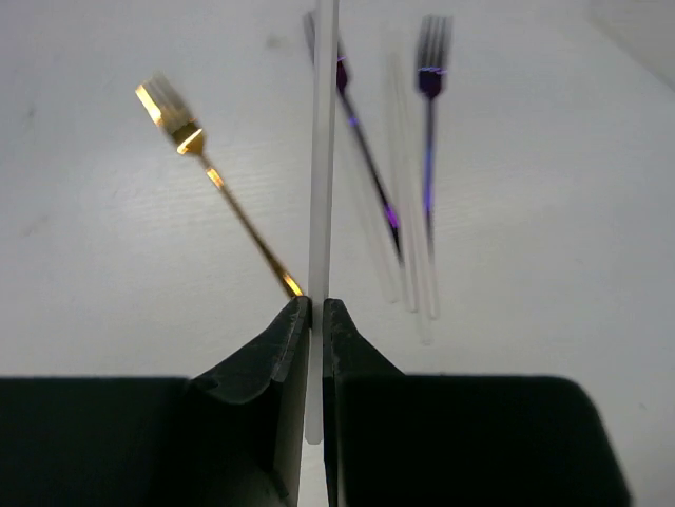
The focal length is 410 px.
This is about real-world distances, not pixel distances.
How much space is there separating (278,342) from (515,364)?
0.287m

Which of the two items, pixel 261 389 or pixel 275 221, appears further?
pixel 275 221

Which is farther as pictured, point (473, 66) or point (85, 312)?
point (473, 66)

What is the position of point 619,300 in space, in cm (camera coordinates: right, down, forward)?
(23.9, 3.4, 34.0)

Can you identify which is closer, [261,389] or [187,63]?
[261,389]

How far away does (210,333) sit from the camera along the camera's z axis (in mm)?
314

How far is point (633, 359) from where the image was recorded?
33.9cm

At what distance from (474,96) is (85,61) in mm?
306

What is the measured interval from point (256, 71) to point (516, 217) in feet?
0.783

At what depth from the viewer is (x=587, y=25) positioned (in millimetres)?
345

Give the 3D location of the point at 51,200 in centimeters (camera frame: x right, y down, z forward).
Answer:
(-21.3, -4.5, 30.7)

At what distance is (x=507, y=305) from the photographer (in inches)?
13.10

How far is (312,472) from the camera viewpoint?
31.6 centimetres

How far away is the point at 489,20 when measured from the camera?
339mm

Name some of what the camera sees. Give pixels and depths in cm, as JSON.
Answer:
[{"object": "table", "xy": [107, 275], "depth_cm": 30.9}]

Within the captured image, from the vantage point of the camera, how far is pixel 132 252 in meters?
0.311

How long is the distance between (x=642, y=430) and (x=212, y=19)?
1.584ft

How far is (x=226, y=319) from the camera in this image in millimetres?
315
